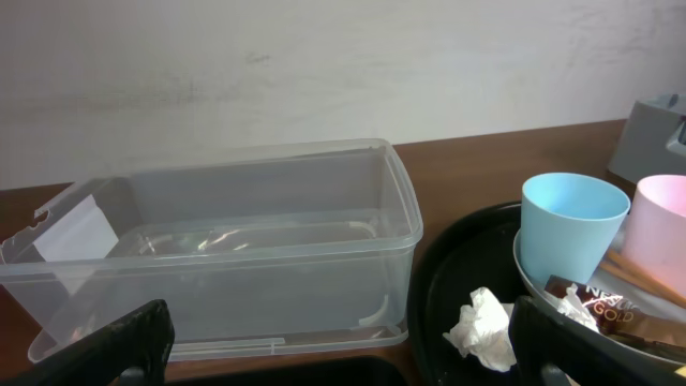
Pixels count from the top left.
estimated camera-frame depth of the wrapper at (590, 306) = 26 centimeters.
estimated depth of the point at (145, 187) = 40 centimeters.
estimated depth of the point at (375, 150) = 38 centimeters.
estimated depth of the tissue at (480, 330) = 24 centimeters.
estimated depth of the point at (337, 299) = 26 centimeters.
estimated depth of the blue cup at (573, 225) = 27 centimeters.
